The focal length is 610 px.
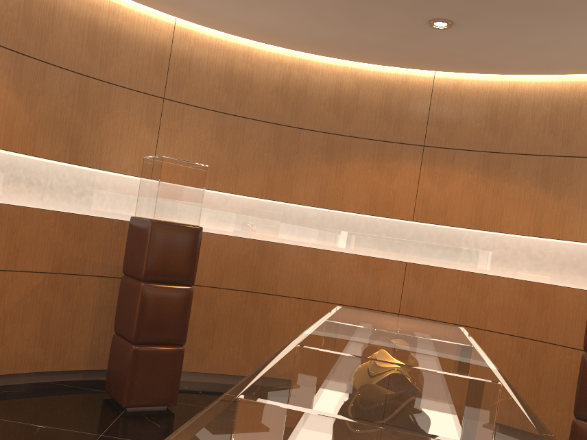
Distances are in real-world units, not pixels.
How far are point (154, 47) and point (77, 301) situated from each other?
92.0 inches

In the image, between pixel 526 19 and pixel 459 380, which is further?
pixel 526 19

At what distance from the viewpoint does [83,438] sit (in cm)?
396

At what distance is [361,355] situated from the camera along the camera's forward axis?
169 centimetres

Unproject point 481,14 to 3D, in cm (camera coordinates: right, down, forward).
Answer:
(135, -148, 445)

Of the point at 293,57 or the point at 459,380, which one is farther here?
the point at 293,57

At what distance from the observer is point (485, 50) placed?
17.0 ft

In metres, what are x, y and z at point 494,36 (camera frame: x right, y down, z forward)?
(1.57, -1.43, 4.83)

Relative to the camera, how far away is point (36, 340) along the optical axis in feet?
16.2

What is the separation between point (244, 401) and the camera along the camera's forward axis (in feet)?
3.46

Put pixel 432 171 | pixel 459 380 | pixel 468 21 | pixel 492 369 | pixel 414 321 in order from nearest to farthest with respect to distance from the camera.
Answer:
1. pixel 459 380
2. pixel 492 369
3. pixel 414 321
4. pixel 468 21
5. pixel 432 171

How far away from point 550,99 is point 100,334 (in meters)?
4.57

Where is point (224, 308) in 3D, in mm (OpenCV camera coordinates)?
(-668, 854, 5858)

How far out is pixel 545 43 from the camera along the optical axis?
483cm

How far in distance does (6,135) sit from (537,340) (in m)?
4.77

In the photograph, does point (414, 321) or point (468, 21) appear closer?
point (414, 321)

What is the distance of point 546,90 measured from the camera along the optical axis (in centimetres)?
565

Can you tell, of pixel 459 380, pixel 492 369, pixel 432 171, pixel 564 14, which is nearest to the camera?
pixel 459 380

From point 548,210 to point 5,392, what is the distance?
483cm

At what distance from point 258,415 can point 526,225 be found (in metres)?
5.13

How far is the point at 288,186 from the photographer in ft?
19.7

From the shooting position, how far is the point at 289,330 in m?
5.99

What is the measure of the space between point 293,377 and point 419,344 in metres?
0.90
